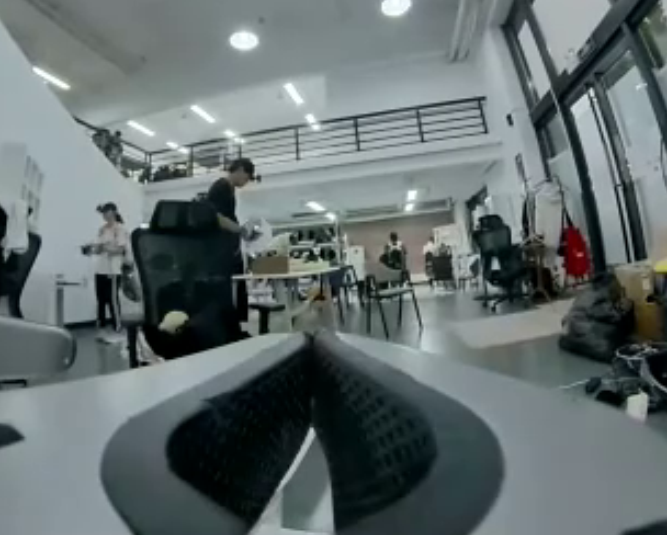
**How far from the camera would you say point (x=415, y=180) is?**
Looks like 6.8 m.

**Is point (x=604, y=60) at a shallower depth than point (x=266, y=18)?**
yes

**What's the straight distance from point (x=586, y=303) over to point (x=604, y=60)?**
The distance is about 2.7 m.

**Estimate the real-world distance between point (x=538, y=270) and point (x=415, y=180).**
Around 3.5 m.

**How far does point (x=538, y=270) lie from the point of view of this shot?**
Roughly 4.0 m.

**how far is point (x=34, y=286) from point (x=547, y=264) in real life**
Just about 5.8 m.

